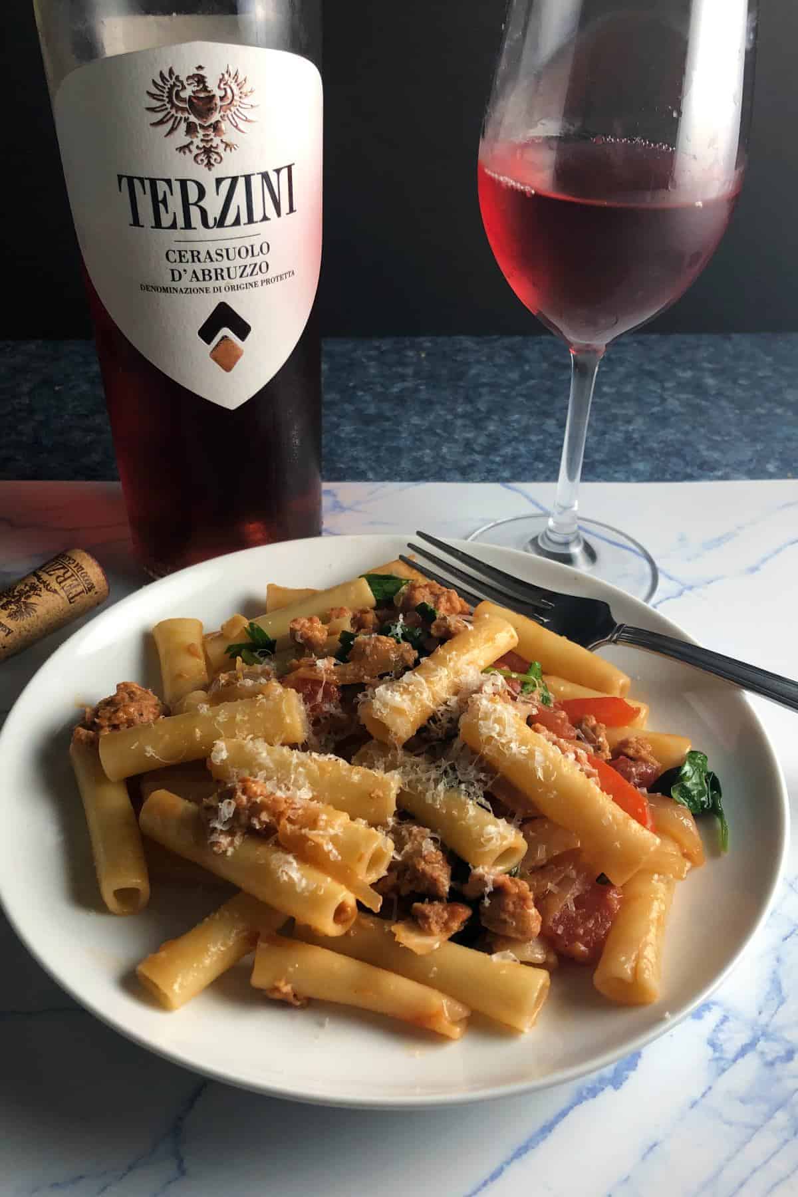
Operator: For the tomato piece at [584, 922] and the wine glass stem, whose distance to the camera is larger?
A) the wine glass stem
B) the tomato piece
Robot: A
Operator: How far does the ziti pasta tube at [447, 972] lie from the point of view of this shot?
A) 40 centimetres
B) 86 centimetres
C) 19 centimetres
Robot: A
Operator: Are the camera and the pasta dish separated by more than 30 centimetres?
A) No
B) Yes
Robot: B
